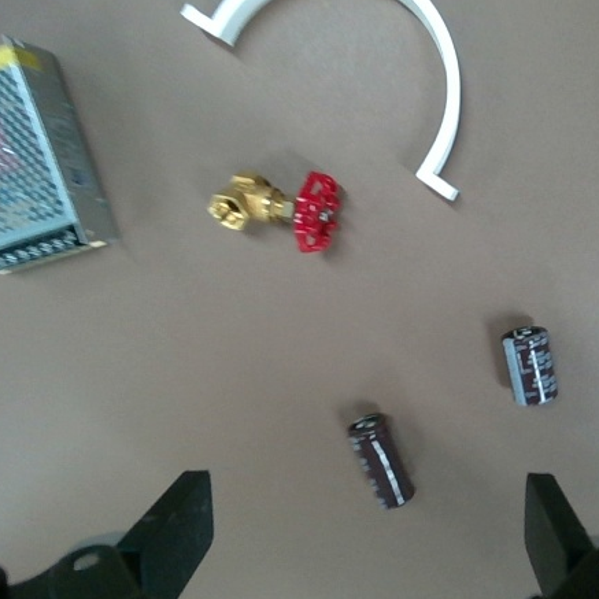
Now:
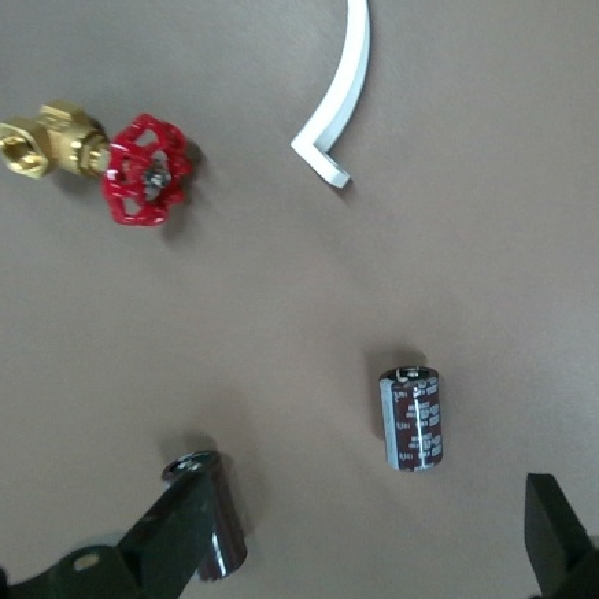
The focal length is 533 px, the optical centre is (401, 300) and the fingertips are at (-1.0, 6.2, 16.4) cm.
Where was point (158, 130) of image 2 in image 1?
[322, 181]
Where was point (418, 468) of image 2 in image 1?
[541, 402]
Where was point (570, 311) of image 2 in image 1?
out of view
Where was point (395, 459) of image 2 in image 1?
[522, 398]
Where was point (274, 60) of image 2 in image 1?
[389, 113]
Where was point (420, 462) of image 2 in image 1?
[541, 398]
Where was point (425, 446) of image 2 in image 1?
[545, 384]
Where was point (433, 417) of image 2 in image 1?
[547, 362]
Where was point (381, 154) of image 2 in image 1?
[479, 169]
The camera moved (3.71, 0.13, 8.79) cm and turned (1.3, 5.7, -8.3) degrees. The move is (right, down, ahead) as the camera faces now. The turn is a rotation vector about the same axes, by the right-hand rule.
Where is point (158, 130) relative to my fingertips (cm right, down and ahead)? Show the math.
Same point in image 1: (322, 181)
Lens distortion: small
With the camera's turn undone = (322, 181) rotated by (-1.3, -5.7, 8.3) degrees = (285, 177)
Shift in x = 285 - 158 = 127 px
Pixels from centre = 285 - 401 = -116 px
Depth = (focal length * move right - pixels from centre * move ahead) / shift = (533 * 3.71 - (-116) * 8.79) / 127 = (1977.43 - (-1019.64)) / 127 = 2997.07 / 127 = 23.6 cm
Right of the camera: about -10.9 cm
Down from the camera: about -7.6 cm
Offset = (right, down, depth) - fingertips = (-10.9, -7.6, 23.6) - (-1.0, 6.2, 16.4) = (-9.9, -13.8, 7.2) cm
Between the fingers? no
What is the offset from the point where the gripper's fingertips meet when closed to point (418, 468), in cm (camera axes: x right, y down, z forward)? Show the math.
Same point in image 1: (541, 402)
Lens distortion: small
With the camera's turn undone = (541, 402) rotated by (-1.3, -5.7, 8.3) degrees = (470, 428)
Shift in x = 470 - 418 = 52 px
Pixels from centre = 470 - 401 = 69 px
Depth = (focal length * move right - pixels from centre * move ahead) / shift = (533 * 3.71 - 69 * 8.79) / 52 = (1977.43 - 606.51) / 52 = 1370.92 / 52 = 26.4 cm
Right of the camera = (x - centre x) * depth / focal length = (418 - 401) * 26.4 / 533 = 0.8 cm
Down from the camera = (y - centre y) * depth / focal length = (468 - 300) * 26.4 / 533 = 8.3 cm
Offset = (right, down, depth) - fingertips = (0.8, 8.3, 26.4) - (-1.0, 6.2, 16.4) = (1.8, 2.1, 10.0) cm
Between the fingers? no
